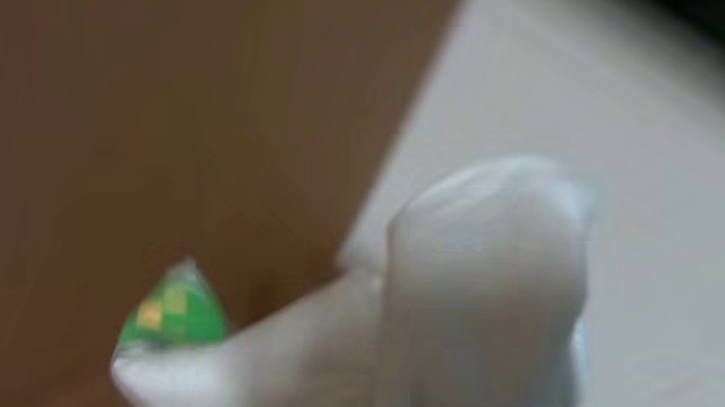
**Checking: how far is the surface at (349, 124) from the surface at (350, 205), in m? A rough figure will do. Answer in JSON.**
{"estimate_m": 0.13}

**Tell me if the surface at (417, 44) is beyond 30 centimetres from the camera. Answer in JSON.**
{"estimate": true}

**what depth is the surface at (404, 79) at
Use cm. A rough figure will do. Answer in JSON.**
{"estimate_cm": 50}

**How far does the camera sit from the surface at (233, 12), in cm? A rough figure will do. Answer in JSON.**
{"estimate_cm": 32}

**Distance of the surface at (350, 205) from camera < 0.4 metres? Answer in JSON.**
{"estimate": false}

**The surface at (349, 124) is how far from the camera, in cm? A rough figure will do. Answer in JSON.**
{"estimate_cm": 48}

